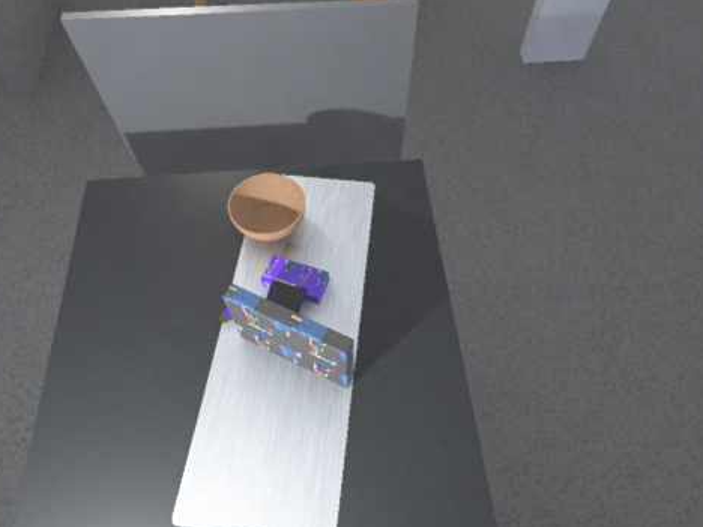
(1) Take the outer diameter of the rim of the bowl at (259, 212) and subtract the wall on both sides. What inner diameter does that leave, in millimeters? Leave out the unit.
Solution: 124
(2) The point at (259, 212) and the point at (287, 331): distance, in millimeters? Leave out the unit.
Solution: 317
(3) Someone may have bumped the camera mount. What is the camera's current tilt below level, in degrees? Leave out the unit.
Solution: 58
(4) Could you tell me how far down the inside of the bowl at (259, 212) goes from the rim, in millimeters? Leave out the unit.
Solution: 49
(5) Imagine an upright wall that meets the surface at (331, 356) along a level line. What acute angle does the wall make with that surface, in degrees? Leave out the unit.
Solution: 0
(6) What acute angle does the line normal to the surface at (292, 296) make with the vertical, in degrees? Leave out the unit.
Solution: 21
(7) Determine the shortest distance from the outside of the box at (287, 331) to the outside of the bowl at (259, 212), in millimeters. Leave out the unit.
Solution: 137
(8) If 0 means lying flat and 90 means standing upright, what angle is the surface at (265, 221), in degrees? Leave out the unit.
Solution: 0
